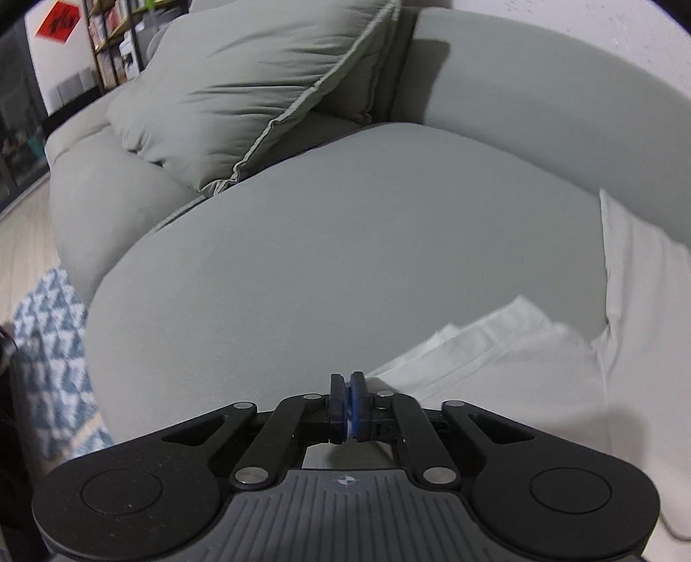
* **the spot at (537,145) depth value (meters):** 0.40
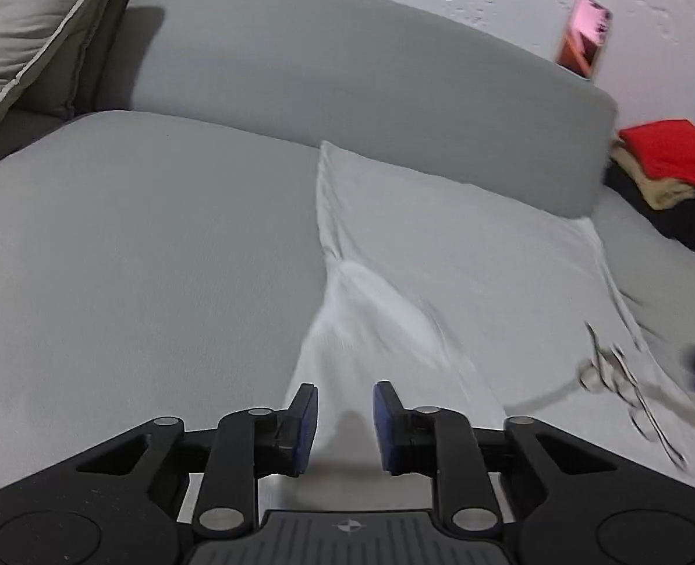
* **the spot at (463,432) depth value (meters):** 0.09
